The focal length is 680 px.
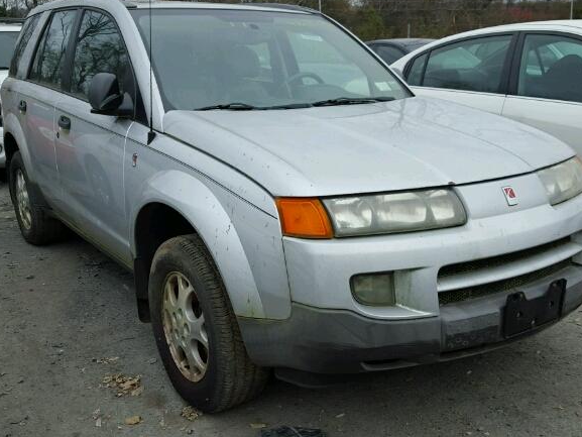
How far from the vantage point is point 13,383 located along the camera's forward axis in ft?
10.6

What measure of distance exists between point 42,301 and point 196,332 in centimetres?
183

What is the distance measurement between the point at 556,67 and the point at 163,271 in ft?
10.8

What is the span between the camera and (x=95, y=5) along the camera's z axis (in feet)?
12.8

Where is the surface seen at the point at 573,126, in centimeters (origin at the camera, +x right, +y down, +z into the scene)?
(187, -61, 448)

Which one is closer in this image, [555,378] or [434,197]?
[434,197]

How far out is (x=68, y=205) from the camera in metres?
4.12

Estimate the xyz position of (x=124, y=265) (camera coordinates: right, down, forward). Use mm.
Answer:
(-877, 250, 3585)

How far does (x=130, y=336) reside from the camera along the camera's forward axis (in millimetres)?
3732

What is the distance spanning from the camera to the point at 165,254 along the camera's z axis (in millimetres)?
2874

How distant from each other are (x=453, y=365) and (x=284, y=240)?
1413mm

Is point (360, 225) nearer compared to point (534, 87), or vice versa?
point (360, 225)

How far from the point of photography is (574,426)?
2.77 meters

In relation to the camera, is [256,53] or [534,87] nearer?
[256,53]

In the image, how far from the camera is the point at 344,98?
3.52 metres

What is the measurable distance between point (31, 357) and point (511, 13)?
2621cm

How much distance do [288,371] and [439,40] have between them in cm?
406

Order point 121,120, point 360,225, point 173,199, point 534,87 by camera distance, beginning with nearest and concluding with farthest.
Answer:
point 360,225 → point 173,199 → point 121,120 → point 534,87

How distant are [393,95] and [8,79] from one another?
10.4 ft

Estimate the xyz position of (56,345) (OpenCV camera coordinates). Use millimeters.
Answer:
(-1244, 676, 3623)

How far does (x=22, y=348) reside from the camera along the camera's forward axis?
3596 mm

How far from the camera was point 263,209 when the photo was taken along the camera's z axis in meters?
2.38

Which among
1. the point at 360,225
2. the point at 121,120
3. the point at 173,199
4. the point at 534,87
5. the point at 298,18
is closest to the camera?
the point at 360,225
